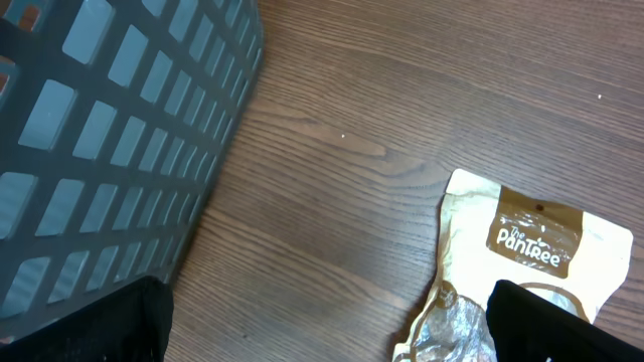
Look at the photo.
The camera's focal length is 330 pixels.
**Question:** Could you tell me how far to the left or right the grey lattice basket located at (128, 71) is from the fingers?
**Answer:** 9.1cm to the left

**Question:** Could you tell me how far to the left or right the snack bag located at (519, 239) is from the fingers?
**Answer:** 16.7cm to the right

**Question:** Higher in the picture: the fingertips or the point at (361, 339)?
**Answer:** the fingertips

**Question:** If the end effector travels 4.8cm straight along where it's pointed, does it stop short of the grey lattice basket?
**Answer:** yes

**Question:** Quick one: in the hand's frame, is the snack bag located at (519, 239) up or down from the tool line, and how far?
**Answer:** 9.3cm down

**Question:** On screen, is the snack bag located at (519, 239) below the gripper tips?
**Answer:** no

